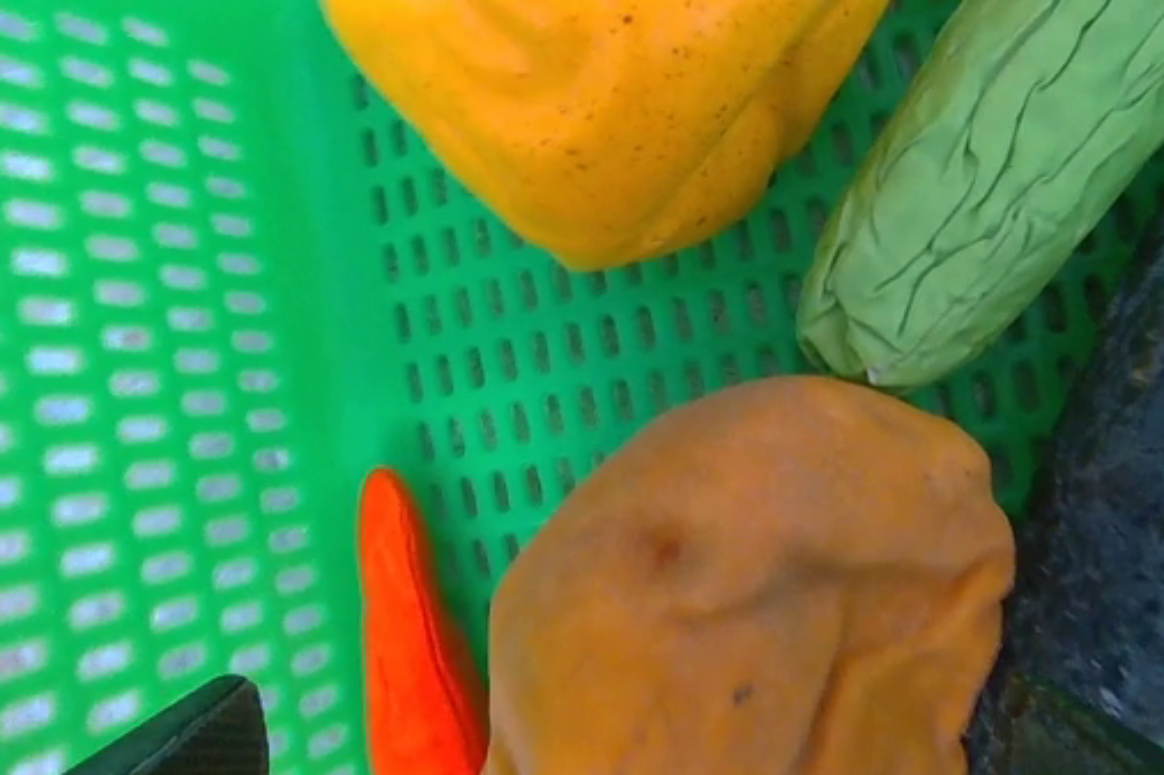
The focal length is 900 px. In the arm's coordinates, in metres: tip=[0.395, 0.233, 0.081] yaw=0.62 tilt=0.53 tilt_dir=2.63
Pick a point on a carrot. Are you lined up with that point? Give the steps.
Carrot: at (417, 718)
Going straight down, the gripper lands at: (639, 710)
Gap right in the image: about -0.046 m
Gap up in the image: about -0.016 m
Image right, in the arm's axes = (cos(yaw), sin(yaw)) = (cos(0.62), sin(0.62)) = (0.814, 0.581)
Image up, in the arm's axes = (-sin(yaw), cos(yaw)) = (-0.581, 0.814)
Move = gap right * image right + gap up * image up = -0.046 * (0.814, 0.581) + (-0.016) * (-0.581, 0.814) = (-0.028, -0.040) m
Target = tip + move = (0.395, 0.233) + (-0.028, -0.040) = (0.367, 0.193) m
Length of the move = sqrt((-0.028)^2 + (-0.040)^2) = 0.049 m
Lined up (within 0.02 m)? 0.049 >= 0.02, so no
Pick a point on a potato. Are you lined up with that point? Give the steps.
Potato: at (739, 649)
Going straight down, the gripper lands at: (639, 710)
Gap right in the image: about 0.011 m
Gap up in the image: about 0.007 m
Image right, in the arm's axes = (cos(yaw), sin(yaw)) = (cos(0.62), sin(0.62)) = (0.814, 0.581)
Image up, in the arm's axes = (-sin(yaw), cos(yaw)) = (-0.581, 0.814)
Move = gap right * image right + gap up * image up = 0.011 * (0.814, 0.581) + 0.007 * (-0.581, 0.814) = (0.005, 0.012) m
Target = tip + move = (0.395, 0.233) + (0.005, 0.012) = (0.400, 0.245) m
Length of the move = sqrt(0.005^2 + 0.012^2) = 0.013 m
Lined up (within 0.02 m)? 0.013 < 0.02, so yes
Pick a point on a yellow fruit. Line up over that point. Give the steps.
Yellow fruit: at (601, 28)
Going straight down, the gripper lands at: (639, 710)
Gap right in the image: about -0.002 m
Gap up in the image: about 0.074 m
Image right, in the arm's axes = (cos(yaw), sin(yaw)) = (cos(0.62), sin(0.62)) = (0.814, 0.581)
Image up, in the arm's axes = (-sin(yaw), cos(yaw)) = (-0.581, 0.814)
Move = gap right * image right + gap up * image up = -0.002 * (0.814, 0.581) + 0.074 * (-0.581, 0.814) = (-0.045, 0.059) m
Target = tip + move = (0.395, 0.233) + (-0.045, 0.059) = (0.350, 0.292) m
Length of the move = sqrt((-0.045)^2 + 0.059^2) = 0.074 m
Lined up before the move (within 0.02 m)? 0.074 >= 0.02, so no
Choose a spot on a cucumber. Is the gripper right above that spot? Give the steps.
Cucumber: at (1061, 143)
Going straight down, the gripper lands at: (639, 710)
Gap right in the image: about 0.050 m
Gap up in the image: about 0.067 m
Image right, in the arm's axes = (cos(yaw), sin(yaw)) = (cos(0.62), sin(0.62)) = (0.814, 0.581)
Image up, in the arm's axes = (-sin(yaw), cos(yaw)) = (-0.581, 0.814)
Move = gap right * image right + gap up * image up = 0.050 * (0.814, 0.581) + 0.067 * (-0.581, 0.814) = (0.002, 0.084) m
Target = tip + move = (0.395, 0.233) + (0.002, 0.084) = (0.397, 0.317) m
Length of the move = sqrt(0.002^2 + 0.084^2) = 0.084 m
Lined up (within 0.02 m)? 0.084 >= 0.02, so no
